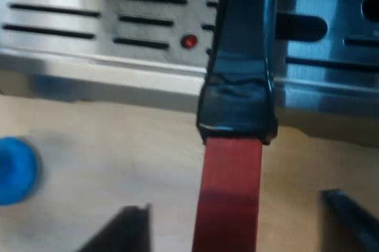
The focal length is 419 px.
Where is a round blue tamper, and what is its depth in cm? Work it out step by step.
Position in the image: (14, 171)
Edge pixels: (21, 138), (21, 202)
Span in pixels = 202 - 138 = 64 px
Actual span: about 4.7 cm
Distance = focal length * actual span / span in pixels = 419 * 4.7 / 64 = 30.8 cm
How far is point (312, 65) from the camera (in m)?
0.252
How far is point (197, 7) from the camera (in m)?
0.269
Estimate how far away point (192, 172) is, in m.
0.304
